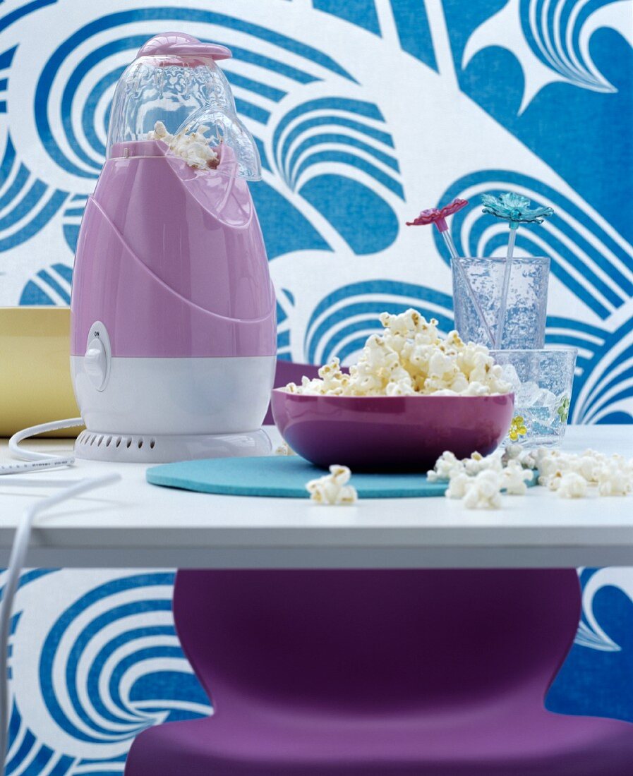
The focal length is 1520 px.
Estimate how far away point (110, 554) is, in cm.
108.1
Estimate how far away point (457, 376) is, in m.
1.32
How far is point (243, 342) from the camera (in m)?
1.52
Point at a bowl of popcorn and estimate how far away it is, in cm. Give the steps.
Position in the image: (399, 403)
Edges: (276, 424), (507, 384)
Apparent size = sqrt((507 - 276)**2 + (424 - 384)**2) = 234 px
Actual size ~ 20.2 cm
Depth = focal length * actual size / apparent size = 1520 * 20.2 / 234 = 131.2 cm
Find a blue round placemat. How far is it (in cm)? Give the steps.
Position in the image: (281, 479)
Edges: (148, 472), (444, 486)
Apparent size = sqrt((444 - 148)**2 + (486 - 472)**2) = 296 px
Actual size ~ 24.9 cm
Depth = focal length * actual size / apparent size = 1520 * 24.9 / 296 = 127.9 cm
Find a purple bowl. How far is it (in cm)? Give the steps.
Position in the image: (390, 427)
Edges: (278, 427), (509, 427)
Apparent size = 509 - 278 = 231 px
Actual size ~ 19.7 cm
Depth = focal length * actual size / apparent size = 1520 * 19.7 / 231 = 129.6 cm
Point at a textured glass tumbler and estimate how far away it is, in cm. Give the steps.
Position in the image: (538, 393)
Edges: (538, 350), (539, 446)
Apparent size = sqrt((539 - 538)**2 + (446 - 350)**2) = 96 px
Actual size ~ 9.8 cm
Depth = focal length * actual size / apparent size = 1520 * 9.8 / 96 = 155.2 cm
